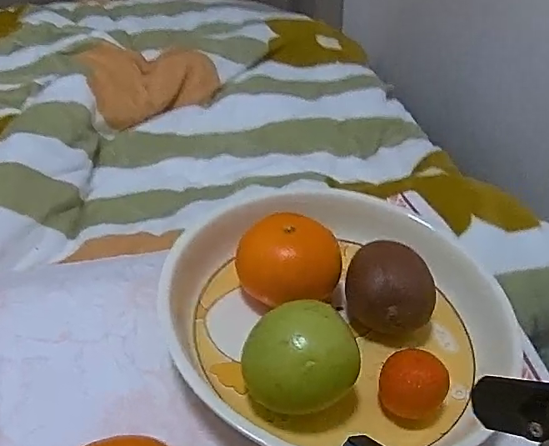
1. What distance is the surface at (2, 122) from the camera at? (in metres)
0.807
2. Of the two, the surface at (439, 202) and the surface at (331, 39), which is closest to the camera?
surface at (439, 202)
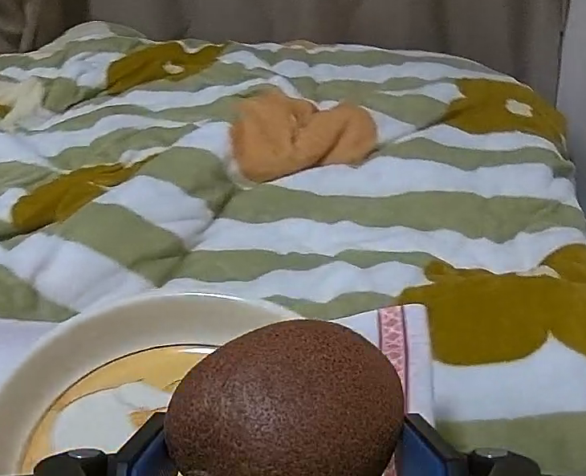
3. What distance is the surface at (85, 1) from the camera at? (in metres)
1.328
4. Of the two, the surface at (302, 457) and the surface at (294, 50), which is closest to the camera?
surface at (302, 457)
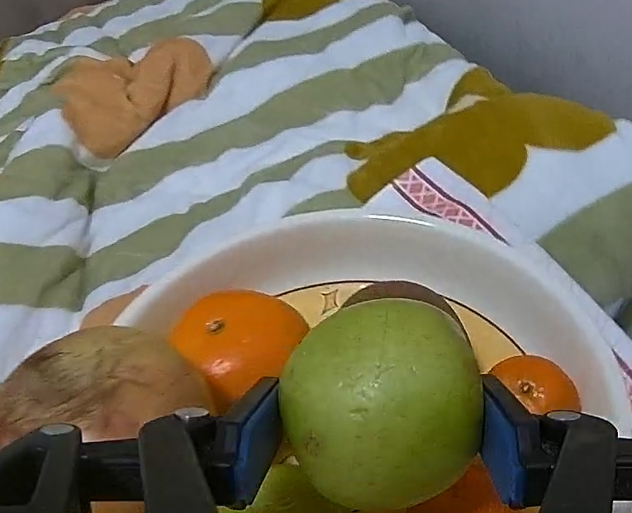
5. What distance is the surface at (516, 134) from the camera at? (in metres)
0.463
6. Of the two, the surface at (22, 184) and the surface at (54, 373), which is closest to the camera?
surface at (54, 373)
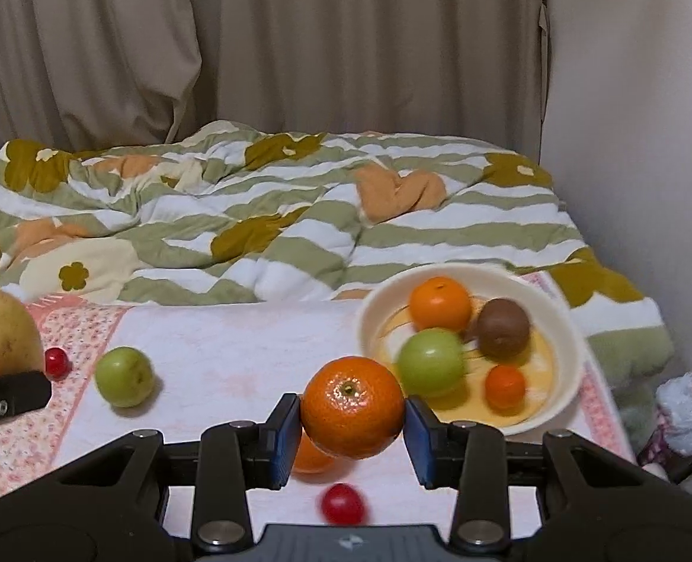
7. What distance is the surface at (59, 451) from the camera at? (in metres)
0.304
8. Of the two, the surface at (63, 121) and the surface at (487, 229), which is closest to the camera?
surface at (487, 229)
